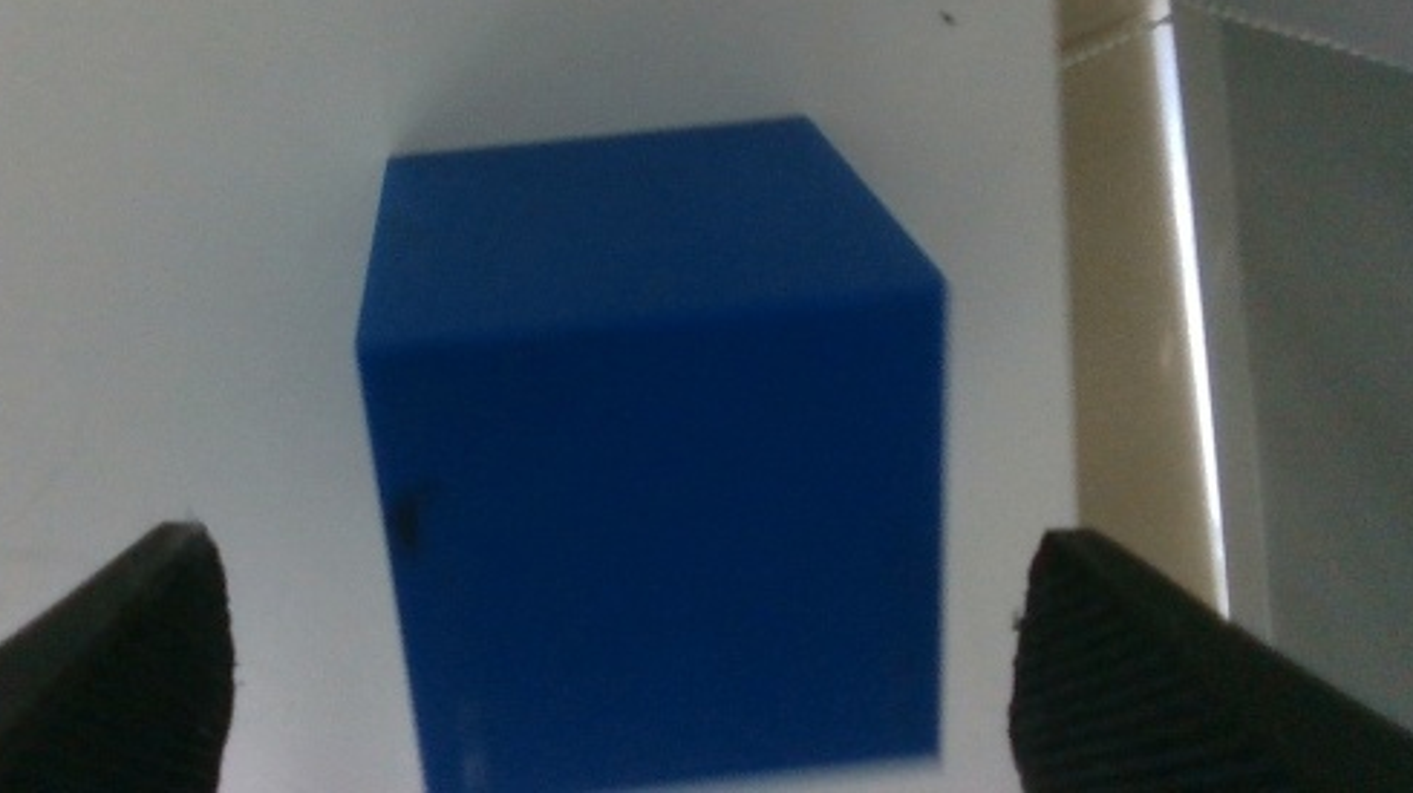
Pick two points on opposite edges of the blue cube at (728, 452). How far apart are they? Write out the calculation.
Actual span ~ 5.0 cm
Edges: (379, 486), (941, 432)
Apparent span = sqrt((941 - 379)**2 + (486 - 432)**2) = 565 px
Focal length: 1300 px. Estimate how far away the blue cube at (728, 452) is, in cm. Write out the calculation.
Depth = focal length * actual span / apparent span = 1300 * 5.0 / 565 = 11.5 cm
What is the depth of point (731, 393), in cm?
11.2
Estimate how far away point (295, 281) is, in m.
0.164
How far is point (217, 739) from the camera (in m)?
0.118
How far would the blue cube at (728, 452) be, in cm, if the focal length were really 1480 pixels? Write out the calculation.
Depth = focal length * actual span / apparent span = 1480 * 5.0 / 565 = 13.1 cm
